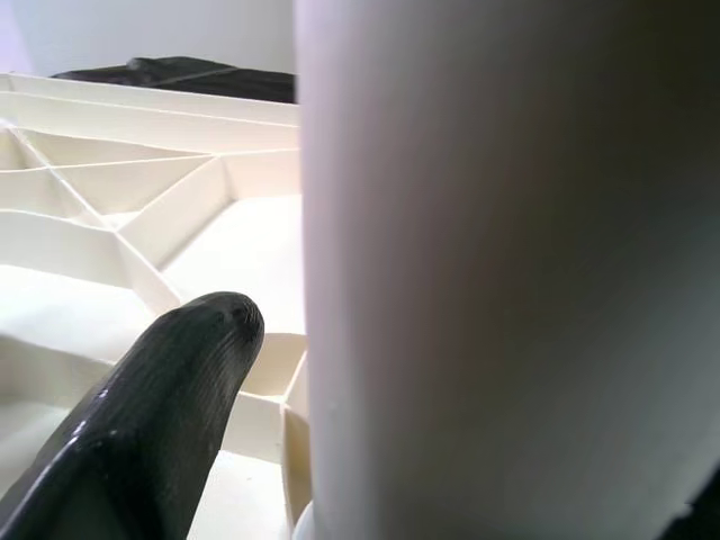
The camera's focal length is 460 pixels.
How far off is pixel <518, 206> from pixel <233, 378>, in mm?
56 mm

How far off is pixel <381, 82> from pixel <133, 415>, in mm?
55 mm

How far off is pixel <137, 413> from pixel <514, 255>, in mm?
56 mm

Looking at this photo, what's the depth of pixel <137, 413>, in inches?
2 in

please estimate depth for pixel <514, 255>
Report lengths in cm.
7 cm

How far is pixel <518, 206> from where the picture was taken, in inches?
2 in

